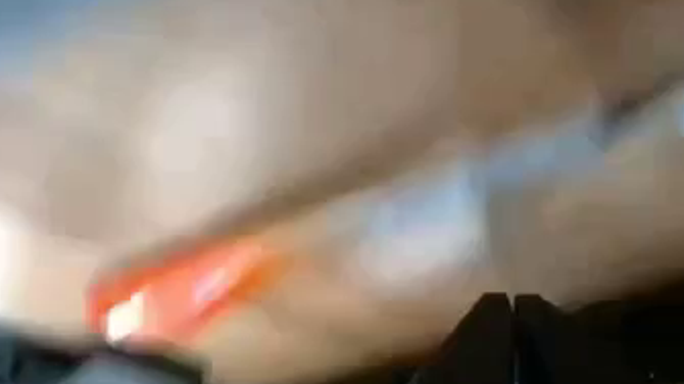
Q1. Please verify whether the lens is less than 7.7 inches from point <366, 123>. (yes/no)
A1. Yes

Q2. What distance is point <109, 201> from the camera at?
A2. Approximately 4.5 inches

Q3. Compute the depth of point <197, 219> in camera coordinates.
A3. Approximately 4.5 inches

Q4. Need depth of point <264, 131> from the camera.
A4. Approximately 3.7 inches

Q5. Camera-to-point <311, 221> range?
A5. Approximately 4.3 inches

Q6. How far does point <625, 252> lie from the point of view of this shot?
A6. Approximately 4.1 inches

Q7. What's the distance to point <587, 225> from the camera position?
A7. Approximately 3.9 inches

